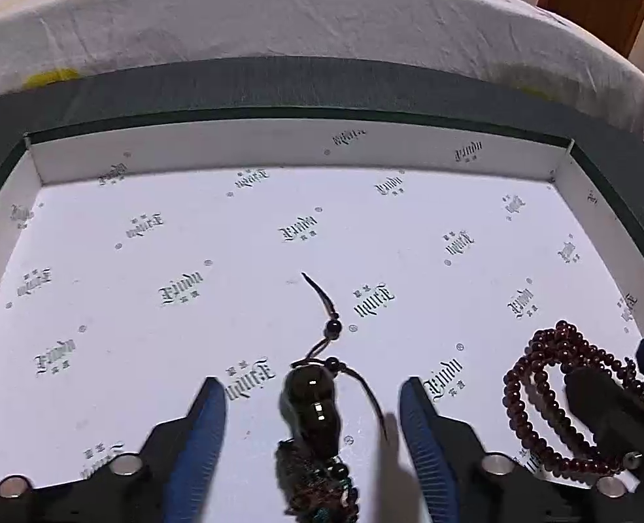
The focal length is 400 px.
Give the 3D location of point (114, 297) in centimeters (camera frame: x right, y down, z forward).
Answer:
(-8.4, 1.3, 14.8)

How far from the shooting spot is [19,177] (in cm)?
16.3

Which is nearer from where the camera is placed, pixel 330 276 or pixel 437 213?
pixel 330 276

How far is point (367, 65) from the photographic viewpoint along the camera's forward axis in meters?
0.365

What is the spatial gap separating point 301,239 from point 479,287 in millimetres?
83

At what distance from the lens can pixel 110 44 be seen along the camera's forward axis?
1.101 ft

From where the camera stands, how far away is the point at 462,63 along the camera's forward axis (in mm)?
397

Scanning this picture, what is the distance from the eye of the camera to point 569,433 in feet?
0.414

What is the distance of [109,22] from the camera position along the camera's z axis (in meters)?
0.324

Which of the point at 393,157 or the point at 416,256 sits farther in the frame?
the point at 393,157

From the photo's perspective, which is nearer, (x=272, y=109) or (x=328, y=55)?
(x=272, y=109)

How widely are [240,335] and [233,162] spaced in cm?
10.1

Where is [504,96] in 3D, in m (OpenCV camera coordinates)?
(0.194, -0.179, 0.374)

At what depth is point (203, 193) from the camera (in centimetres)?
19.1

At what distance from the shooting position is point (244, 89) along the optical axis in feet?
1.004

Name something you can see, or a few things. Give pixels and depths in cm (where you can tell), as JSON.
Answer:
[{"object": "coiled dark red bead string", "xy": [541, 396]}, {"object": "shallow white box", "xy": [288, 145], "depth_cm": 20.3}, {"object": "dark gourd-shaped pendant", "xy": [308, 399], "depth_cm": 11.8}]

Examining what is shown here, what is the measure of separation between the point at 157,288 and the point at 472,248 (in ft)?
0.475

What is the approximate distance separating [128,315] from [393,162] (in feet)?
0.514
